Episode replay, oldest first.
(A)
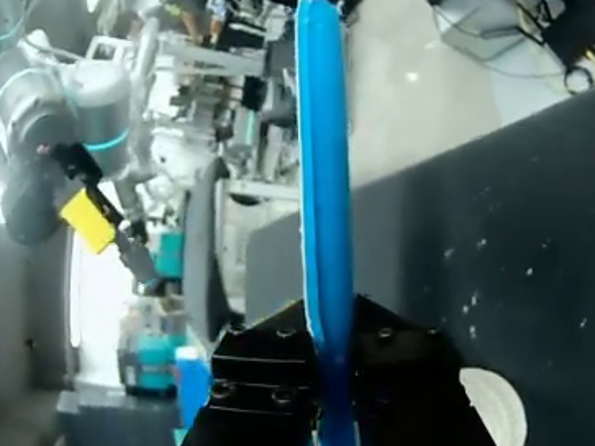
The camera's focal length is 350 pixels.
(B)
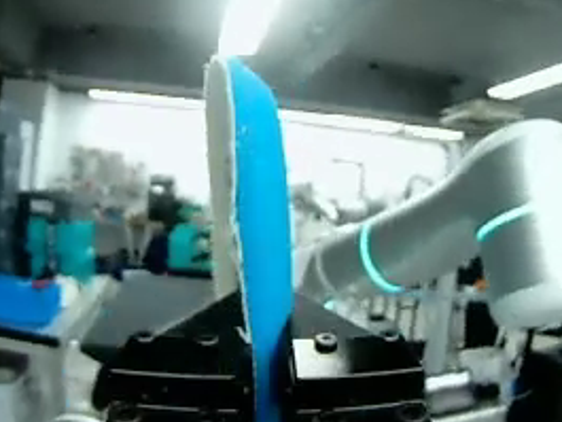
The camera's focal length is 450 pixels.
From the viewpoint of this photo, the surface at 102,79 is 200.5 inches away.
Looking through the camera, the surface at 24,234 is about 70.8 inches away.
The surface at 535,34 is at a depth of 143.4 inches.
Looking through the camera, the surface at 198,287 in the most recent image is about 88.6 inches away.
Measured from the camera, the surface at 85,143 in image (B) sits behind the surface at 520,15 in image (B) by 81.8 inches.
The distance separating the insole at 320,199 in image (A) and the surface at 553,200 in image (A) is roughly 5.7 inches.
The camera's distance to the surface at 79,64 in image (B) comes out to 199.9 inches.
